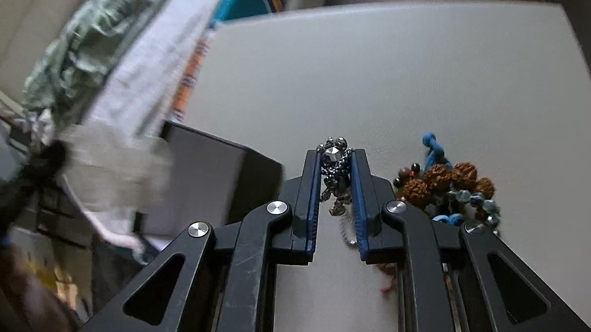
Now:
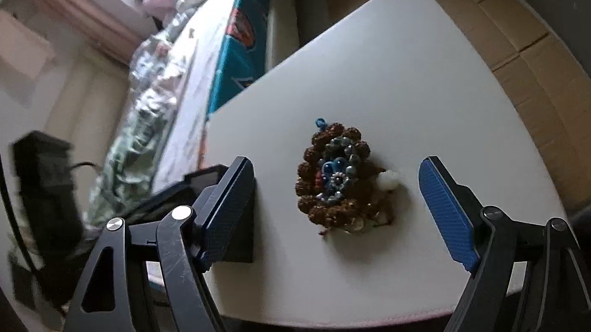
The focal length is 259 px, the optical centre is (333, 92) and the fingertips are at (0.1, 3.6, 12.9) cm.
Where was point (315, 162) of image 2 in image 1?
[422, 206]
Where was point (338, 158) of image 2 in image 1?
[457, 214]
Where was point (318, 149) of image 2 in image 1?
[431, 190]
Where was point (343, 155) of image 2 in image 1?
[463, 212]
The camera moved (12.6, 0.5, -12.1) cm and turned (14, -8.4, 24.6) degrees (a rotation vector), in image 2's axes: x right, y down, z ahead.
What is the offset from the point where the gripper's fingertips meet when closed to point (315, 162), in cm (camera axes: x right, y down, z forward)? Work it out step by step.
In image 1: (422, 206)
Lens distortion: large, but it has little effect on this depth
With the camera's turn undone = (422, 206) rotated by (-14, 8.4, -24.6) degrees = (547, 233)
Shift in x = 547 − 315 = 232 px
Pixels from centre = 547 − 333 = 214 px
Depth = (focal length × move right − pixels from centre × move ahead) ÷ shift = (259 × 12.6 − 214 × (-12.1)) ÷ 232 = (3263.4 − (-2589.4)) ÷ 232 = 5852.8 ÷ 232 = 25.2 cm
Right of the camera ≈ -1.8 cm
Down from the camera ≈ 7.0 cm
From the fingertips = (right, down, depth) − fingertips = (-1.8, 7.0, 25.2) − (0.1, 3.6, 12.9) = (-1.9, 3.4, 12.3) cm
Between the fingers? no
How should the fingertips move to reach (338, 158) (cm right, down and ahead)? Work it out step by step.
In image 1: (457, 214)
Lens distortion: too large to triangulate
Depth ≈ 23.1 cm
Right of the camera = (x − centre x) × depth ÷ focal length = (338 − 333) × 23.1 ÷ 259 = 0.4 cm
Down from the camera = (y − centre y) × depth ÷ focal length = (158 − 92) × 23.1 ÷ 259 = 5.9 cm
From the fingertips = (right, down, depth) − fingertips = (0.4, 5.9, 23.1) − (0.1, 3.6, 12.9) = (0.3, 2.3, 10.2) cm
Between the fingers? no
